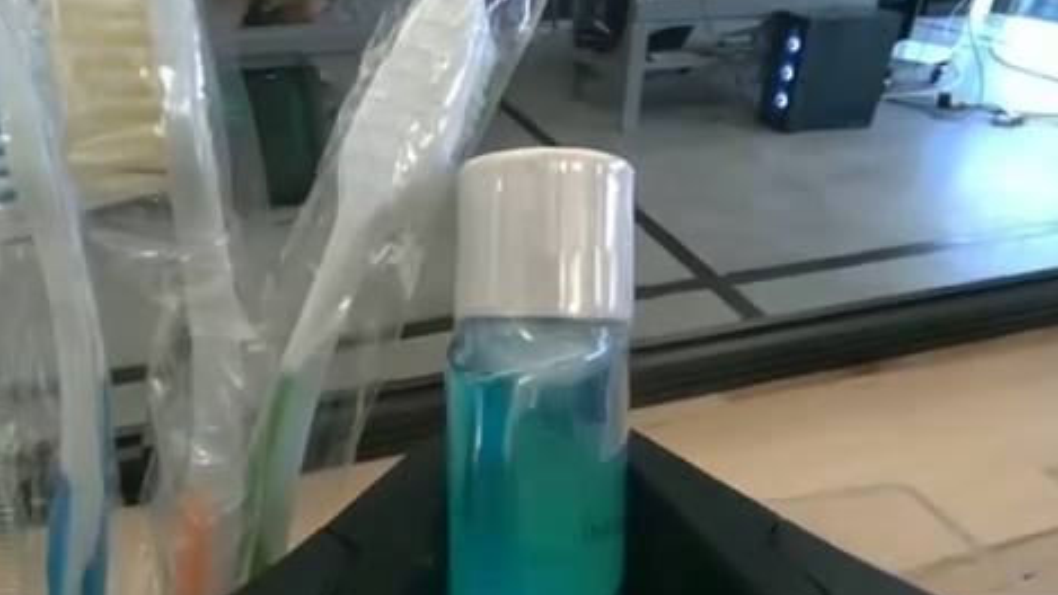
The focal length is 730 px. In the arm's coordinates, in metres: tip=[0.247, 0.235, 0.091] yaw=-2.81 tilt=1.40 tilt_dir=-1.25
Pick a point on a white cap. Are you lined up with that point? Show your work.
White cap: pixel (544, 240)
Where the gripper would land if lowered vertically: (536, 460)
Error right in the picture: about -0.003 m
Error up in the picture: about -0.011 m, after correcting for the viewing angle (in raw pixels, the point is above the landing spot)
Picture right, in the arm's axes = (cos(yaw), sin(yaw)) = (cos(-2.81), sin(-2.81)) = (-0.946, -0.326)
Picture up, in the arm's axes = (-sin(yaw), cos(yaw)) = (0.326, -0.946)
Move = error right * picture right + error up * picture up = -0.003 * (-0.946, -0.326) + (-0.011) * (0.326, -0.946) = (-0.001, 0.011) m
Target = tip + move = (0.247, 0.235) + (-0.001, 0.011) = (0.246, 0.246) m
Length of the move = sqrt((-0.001)^2 + 0.011^2) = 0.011 m
Lined up (within 0.02 m)? 0.011 < 0.02, so yes
